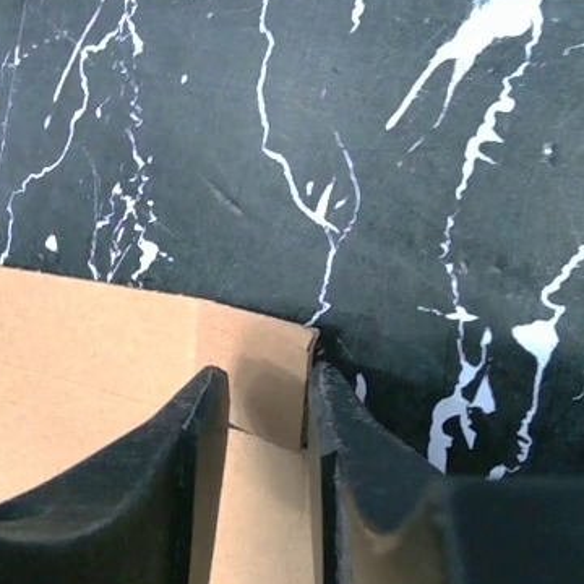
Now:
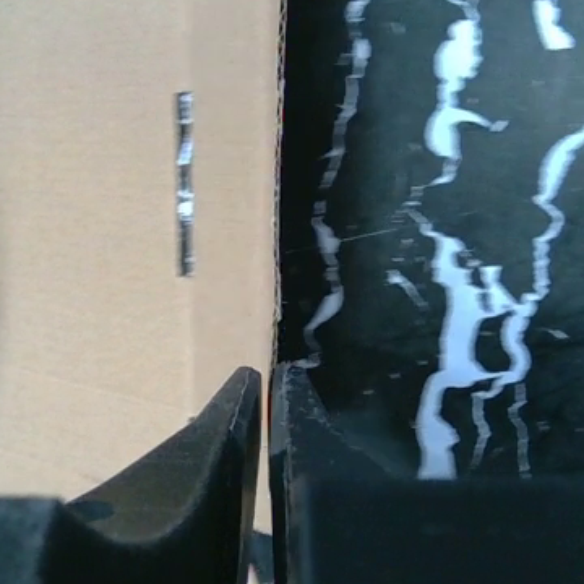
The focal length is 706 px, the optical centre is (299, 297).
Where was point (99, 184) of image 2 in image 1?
out of view
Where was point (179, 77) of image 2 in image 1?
hidden
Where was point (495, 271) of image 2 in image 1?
out of view
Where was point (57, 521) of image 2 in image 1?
on the gripper
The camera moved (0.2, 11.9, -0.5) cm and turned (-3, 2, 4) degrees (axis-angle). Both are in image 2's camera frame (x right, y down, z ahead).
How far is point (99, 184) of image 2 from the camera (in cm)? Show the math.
In image 1: out of view, so can't triangulate
Depth by eye ≈ 20.6 cm
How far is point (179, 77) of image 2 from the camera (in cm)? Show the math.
In image 1: hidden, so can't triangulate
Depth by eye ≈ 18.6 cm
